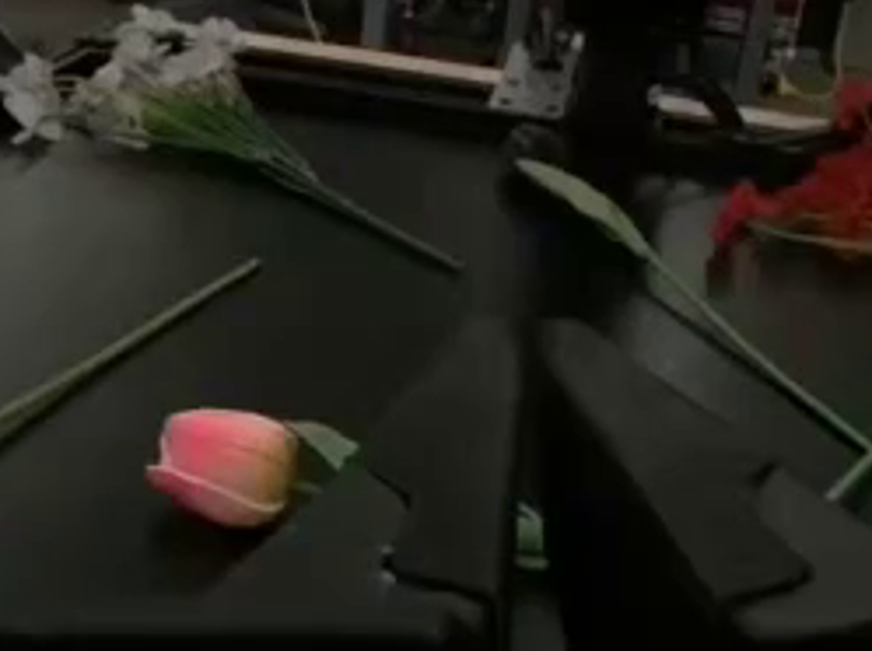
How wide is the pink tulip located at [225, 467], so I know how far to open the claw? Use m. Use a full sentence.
Measured across, the pink tulip located at [225, 467] comes to 0.043 metres.
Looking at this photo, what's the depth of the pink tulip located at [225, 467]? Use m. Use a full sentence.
From where the picture was taken, the pink tulip located at [225, 467] is about 0.352 metres away.
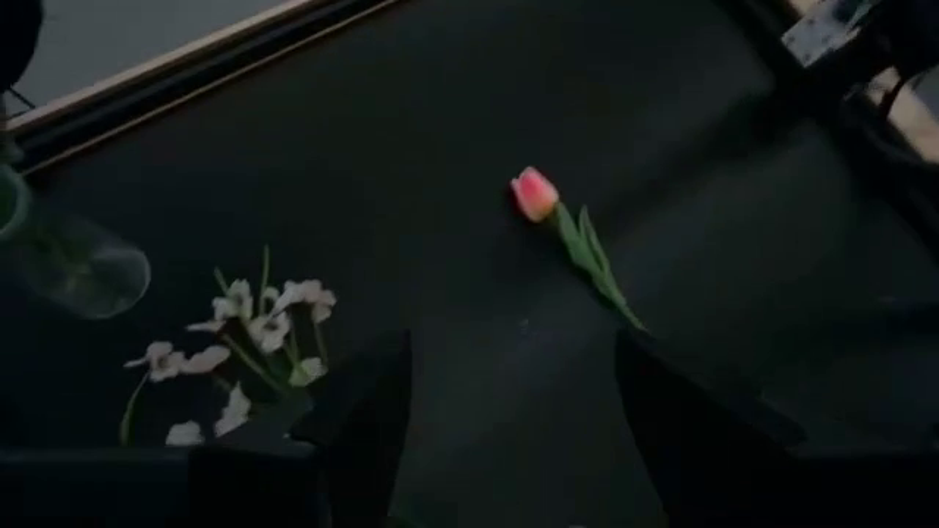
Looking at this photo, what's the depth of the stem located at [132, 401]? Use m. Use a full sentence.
From where the picture was taken, the stem located at [132, 401] is about 0.331 metres away.
